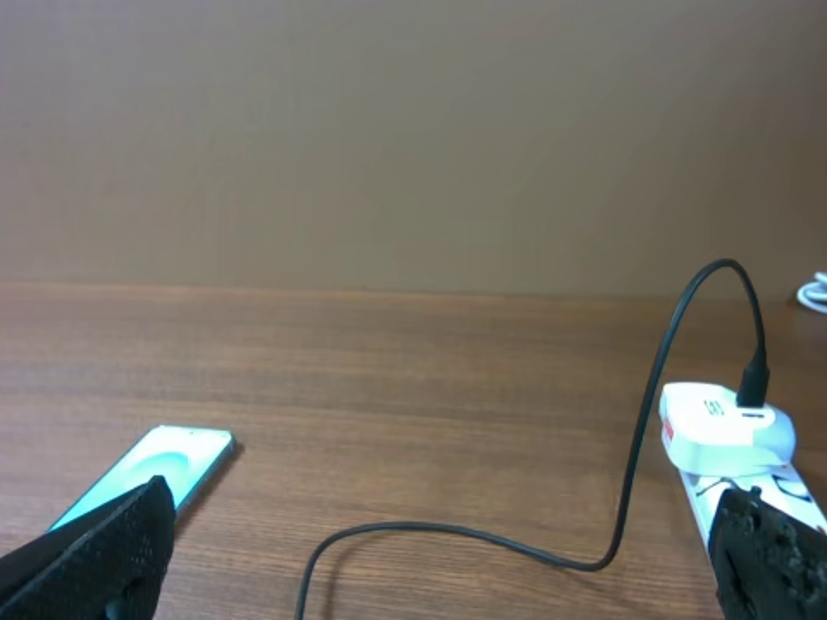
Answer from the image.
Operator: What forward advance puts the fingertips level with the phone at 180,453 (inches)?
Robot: Approx. 9.1 inches.
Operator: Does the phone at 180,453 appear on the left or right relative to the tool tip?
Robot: Left.
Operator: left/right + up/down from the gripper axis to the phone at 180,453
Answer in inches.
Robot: 7.2 inches to the left; 7.0 inches down.
